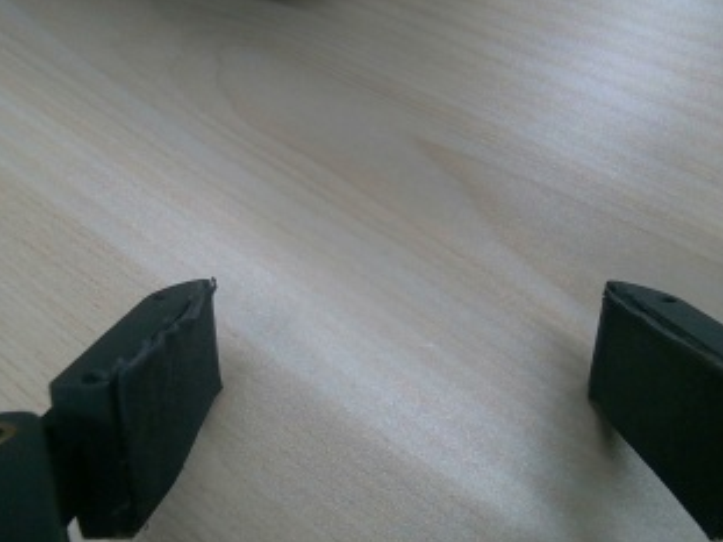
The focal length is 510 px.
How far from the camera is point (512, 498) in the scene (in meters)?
0.095

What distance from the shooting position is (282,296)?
115 millimetres

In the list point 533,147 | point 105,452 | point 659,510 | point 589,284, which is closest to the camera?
point 105,452

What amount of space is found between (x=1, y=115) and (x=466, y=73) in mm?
134

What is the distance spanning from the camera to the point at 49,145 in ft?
0.446

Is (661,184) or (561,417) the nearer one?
(561,417)

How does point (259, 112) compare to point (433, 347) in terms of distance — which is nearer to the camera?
point (433, 347)

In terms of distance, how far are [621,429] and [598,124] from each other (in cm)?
9.1

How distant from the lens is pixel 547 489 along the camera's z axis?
0.314ft

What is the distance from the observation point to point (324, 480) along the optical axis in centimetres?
9.6

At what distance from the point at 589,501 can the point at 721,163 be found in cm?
9.9

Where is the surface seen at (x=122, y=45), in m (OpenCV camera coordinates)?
(-0.074, -0.070, 0.156)

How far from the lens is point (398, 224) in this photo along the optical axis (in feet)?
0.410

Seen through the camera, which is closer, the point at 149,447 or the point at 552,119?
the point at 149,447

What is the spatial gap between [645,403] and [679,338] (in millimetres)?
13

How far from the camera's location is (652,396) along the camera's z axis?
76 millimetres

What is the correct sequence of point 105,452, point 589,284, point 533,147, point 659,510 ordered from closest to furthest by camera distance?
point 105,452, point 659,510, point 589,284, point 533,147

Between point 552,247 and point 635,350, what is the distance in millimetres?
47

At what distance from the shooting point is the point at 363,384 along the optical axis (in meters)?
0.105

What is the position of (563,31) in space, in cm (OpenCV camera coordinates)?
(6.5, -7.7, 16.2)

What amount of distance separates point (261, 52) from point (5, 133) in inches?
2.97

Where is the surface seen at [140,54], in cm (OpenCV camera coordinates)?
(-6.8, -6.6, 15.4)

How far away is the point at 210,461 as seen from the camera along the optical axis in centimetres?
9.8
